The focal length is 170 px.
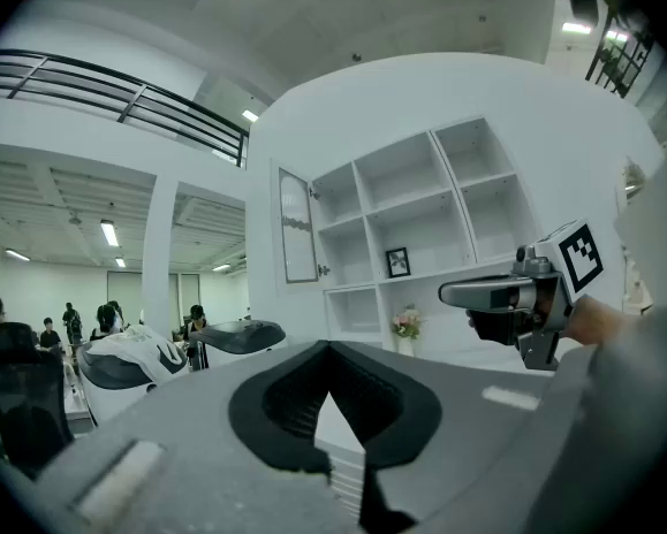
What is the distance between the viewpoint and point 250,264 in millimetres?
1674

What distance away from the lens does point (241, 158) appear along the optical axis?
189.8 centimetres

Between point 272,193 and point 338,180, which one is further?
point 338,180

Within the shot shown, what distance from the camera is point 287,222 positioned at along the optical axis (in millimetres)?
736

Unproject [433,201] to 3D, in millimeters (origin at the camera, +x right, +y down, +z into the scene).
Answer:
(451, -287, 693)

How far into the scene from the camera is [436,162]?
70.0 cm

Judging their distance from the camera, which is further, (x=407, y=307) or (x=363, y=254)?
(x=363, y=254)

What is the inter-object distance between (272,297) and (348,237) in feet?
2.854

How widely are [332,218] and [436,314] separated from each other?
2.667 ft

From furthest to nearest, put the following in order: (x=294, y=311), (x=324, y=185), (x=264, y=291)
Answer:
(x=264, y=291)
(x=294, y=311)
(x=324, y=185)

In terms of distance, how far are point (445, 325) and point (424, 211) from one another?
581mm

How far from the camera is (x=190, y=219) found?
208.1 centimetres

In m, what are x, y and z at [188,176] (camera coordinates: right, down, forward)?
(-1.355, -0.841, 1.204)

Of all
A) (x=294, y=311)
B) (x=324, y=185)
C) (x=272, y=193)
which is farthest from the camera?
(x=294, y=311)

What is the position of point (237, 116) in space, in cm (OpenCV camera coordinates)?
(-201.6, -321.3, 265.9)

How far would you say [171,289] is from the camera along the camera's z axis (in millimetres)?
4500

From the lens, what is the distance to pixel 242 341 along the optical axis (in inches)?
33.78

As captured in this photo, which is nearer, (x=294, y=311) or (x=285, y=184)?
(x=285, y=184)

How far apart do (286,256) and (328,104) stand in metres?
1.482

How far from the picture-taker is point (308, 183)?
3.007 ft

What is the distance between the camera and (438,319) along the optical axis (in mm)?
802

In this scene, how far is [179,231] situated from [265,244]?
2.180 metres

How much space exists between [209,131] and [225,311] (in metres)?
5.671
